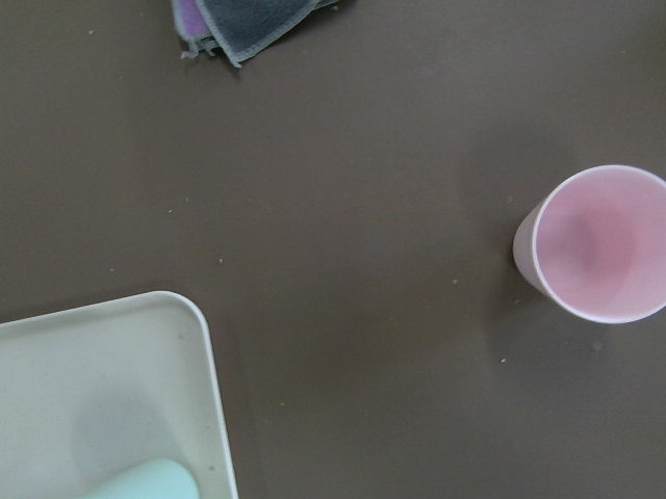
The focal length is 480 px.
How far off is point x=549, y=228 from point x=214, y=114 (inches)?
~9.7 in
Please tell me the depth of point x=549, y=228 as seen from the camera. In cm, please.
~31.7 cm
